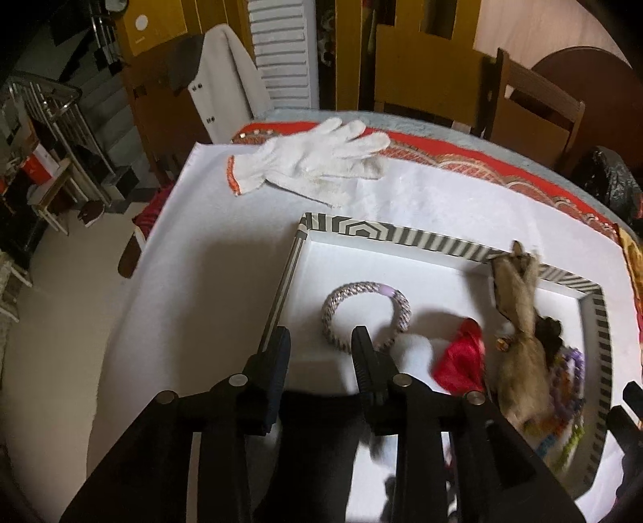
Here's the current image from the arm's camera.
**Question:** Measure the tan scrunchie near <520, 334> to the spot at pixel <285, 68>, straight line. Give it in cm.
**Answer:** About 91.3 cm apart.

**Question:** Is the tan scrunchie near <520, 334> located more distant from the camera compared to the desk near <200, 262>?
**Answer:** No

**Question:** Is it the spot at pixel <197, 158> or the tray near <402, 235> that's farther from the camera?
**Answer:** I think the spot at pixel <197, 158>.

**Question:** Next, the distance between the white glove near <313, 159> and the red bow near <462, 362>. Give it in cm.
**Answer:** Approximately 23.6 cm.

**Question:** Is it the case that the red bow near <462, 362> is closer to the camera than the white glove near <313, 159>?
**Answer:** Yes

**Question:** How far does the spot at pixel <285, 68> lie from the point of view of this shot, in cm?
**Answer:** Depth: 61.9 cm.

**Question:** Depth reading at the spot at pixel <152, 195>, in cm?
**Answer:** Maybe 138.1 cm.

